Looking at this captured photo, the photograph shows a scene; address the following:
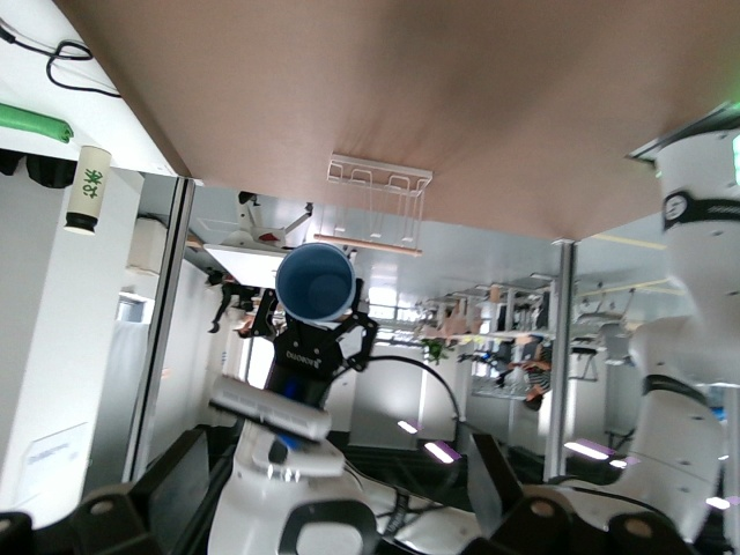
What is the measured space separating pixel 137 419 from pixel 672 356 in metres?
1.199

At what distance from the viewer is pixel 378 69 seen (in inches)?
25.45

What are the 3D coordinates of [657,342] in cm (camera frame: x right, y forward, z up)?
(42.6, 66.4, -9.5)

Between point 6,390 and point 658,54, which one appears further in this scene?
point 6,390

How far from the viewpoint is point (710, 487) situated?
56.1 centimetres

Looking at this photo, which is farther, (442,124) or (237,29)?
(442,124)

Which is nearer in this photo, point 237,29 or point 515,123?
point 237,29

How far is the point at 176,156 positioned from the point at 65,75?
317 mm

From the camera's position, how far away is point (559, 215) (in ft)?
3.807

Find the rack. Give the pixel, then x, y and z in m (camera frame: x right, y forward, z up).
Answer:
[378,207], at (0.016, 1.233, 0.197)

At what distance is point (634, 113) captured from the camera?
0.673m

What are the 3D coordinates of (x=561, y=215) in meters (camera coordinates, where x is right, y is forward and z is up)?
(0.489, 1.158, 0.165)

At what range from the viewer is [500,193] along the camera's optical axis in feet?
3.491

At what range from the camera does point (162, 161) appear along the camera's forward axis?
3.694 feet

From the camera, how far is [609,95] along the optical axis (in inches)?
25.03

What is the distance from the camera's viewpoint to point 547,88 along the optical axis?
2.095ft

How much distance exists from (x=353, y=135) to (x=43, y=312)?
2.146 m

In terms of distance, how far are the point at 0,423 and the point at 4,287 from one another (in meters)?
0.644
